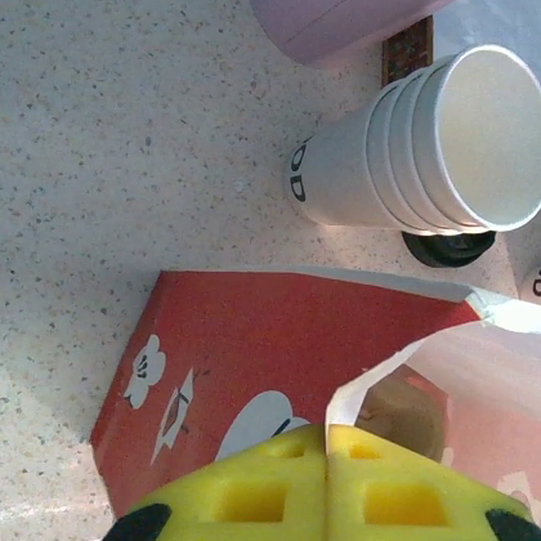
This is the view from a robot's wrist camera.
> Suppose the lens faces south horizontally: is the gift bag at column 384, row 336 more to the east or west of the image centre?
West
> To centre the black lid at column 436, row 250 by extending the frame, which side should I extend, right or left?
Right
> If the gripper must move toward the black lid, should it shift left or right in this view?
Right
